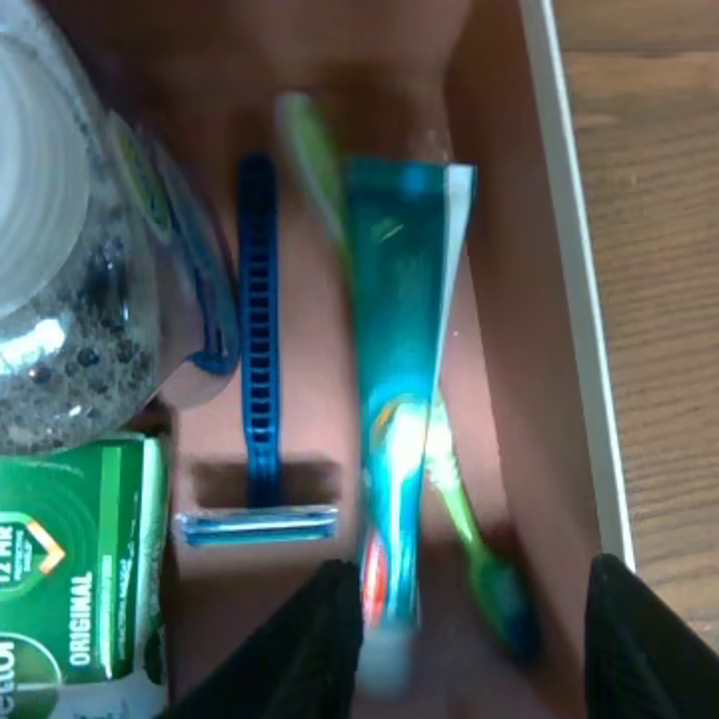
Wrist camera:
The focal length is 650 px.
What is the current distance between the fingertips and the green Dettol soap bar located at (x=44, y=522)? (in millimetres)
119 mm

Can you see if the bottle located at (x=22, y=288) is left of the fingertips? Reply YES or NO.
YES

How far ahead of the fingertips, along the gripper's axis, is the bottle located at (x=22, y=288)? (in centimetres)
0.9 cm

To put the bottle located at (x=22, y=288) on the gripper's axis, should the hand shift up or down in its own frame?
up

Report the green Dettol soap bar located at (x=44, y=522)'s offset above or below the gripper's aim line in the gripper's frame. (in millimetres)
down by 34 mm

